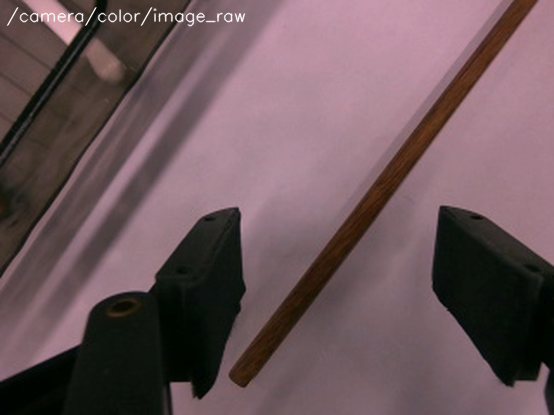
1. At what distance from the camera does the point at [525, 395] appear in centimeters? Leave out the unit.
12
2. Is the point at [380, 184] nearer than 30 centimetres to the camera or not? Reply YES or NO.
YES
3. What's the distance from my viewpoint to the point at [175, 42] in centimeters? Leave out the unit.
12
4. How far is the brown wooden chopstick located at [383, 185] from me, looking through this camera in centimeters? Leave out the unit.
12
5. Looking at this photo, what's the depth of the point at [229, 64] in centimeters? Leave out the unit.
12
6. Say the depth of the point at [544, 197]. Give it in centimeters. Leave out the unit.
11
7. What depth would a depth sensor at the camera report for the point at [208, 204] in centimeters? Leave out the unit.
12
